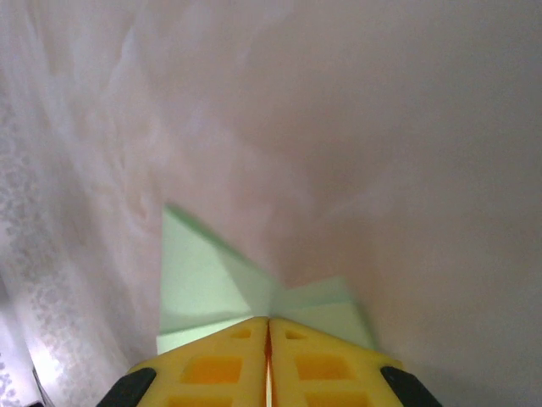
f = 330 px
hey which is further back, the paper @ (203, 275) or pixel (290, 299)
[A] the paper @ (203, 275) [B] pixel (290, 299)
[A] the paper @ (203, 275)
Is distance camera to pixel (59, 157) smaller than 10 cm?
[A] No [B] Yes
[A] No
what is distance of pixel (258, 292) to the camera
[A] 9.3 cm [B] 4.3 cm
[A] 9.3 cm
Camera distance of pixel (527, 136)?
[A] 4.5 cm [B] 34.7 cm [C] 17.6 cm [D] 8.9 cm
[A] 4.5 cm
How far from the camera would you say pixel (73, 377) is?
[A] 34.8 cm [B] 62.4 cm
[A] 34.8 cm
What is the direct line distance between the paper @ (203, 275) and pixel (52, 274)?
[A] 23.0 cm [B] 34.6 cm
[A] 23.0 cm
